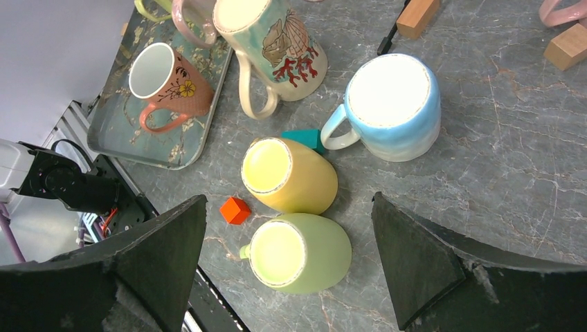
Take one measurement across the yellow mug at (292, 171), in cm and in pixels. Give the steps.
Real size ≈ 6.9 cm
Opposite edges: (274, 208), (305, 146)
Size in the image = sqrt((305 - 274)^2 + (208 - 146)^2) = 69 px
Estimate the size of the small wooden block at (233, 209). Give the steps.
Real size ≈ 3.4 cm
Opposite edges: (225, 201), (244, 220)
Size in the image = sqrt((244 - 225)^2 + (220 - 201)^2) = 27 px
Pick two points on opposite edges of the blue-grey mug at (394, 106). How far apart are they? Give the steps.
Real size ≈ 8.8 cm
Opposite edges: (345, 97), (440, 116)
Size in the image = sqrt((440 - 345)^2 + (116 - 97)^2) = 97 px
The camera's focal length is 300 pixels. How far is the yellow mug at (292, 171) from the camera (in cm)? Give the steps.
Depth = focal length * real size / size in the image = 300 * 6.9 / 69 = 30.0 cm
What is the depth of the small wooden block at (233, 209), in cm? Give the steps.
Depth = focal length * real size / size in the image = 300 * 3.4 / 27 = 37.8 cm
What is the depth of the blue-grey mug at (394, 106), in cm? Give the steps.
Depth = focal length * real size / size in the image = 300 * 8.8 / 97 = 27.2 cm
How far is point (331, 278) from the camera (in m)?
0.29
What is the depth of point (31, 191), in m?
0.40
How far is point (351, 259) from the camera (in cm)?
32.9
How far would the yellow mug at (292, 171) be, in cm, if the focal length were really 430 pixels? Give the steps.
Depth = focal length * real size / size in the image = 430 * 6.9 / 69 = 43.0 cm
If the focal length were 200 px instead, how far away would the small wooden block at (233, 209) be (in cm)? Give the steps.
Depth = focal length * real size / size in the image = 200 * 3.4 / 27 = 25.2 cm
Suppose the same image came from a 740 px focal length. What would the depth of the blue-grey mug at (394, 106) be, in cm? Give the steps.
Depth = focal length * real size / size in the image = 740 * 8.8 / 97 = 67.1 cm
